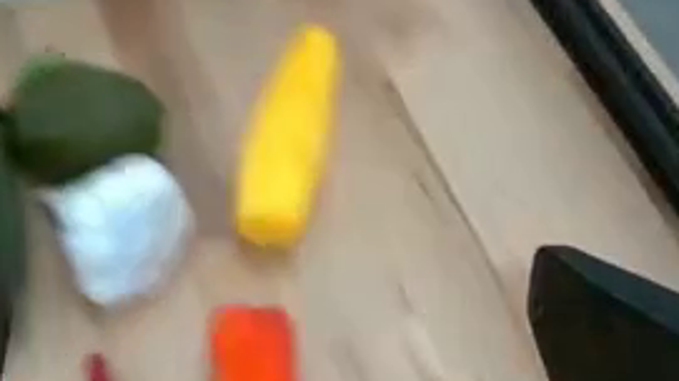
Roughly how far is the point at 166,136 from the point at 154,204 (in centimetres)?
7.3

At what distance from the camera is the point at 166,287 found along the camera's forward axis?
0.361m

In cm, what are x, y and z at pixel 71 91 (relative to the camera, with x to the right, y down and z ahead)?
(-12.0, -4.4, 35.1)

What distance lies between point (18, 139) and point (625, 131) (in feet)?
0.965

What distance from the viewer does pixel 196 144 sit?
396 mm

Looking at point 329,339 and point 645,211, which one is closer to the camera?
point 329,339

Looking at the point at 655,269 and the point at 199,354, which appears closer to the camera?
the point at 199,354

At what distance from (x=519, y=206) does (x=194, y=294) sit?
15.9 cm

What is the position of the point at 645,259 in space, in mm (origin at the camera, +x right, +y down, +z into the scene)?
(136, 31, 403)

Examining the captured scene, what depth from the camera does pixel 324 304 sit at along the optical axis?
0.369m

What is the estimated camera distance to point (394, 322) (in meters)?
0.370

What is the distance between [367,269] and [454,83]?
115 millimetres

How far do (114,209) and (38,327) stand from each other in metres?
0.069

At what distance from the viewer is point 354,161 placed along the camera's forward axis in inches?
15.94

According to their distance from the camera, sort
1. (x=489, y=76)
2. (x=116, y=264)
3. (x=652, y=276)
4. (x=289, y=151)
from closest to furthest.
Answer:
(x=116, y=264)
(x=289, y=151)
(x=652, y=276)
(x=489, y=76)

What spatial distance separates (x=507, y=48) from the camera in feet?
1.474

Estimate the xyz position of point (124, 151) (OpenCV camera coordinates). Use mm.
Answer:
(-95, -17, 351)

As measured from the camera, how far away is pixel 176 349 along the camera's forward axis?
0.348 m

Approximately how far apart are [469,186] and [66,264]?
193 millimetres

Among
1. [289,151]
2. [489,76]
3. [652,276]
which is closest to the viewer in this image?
[289,151]

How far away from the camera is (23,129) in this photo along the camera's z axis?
1.135ft

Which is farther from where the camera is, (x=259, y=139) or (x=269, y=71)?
(x=269, y=71)

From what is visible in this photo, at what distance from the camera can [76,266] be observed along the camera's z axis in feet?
1.069
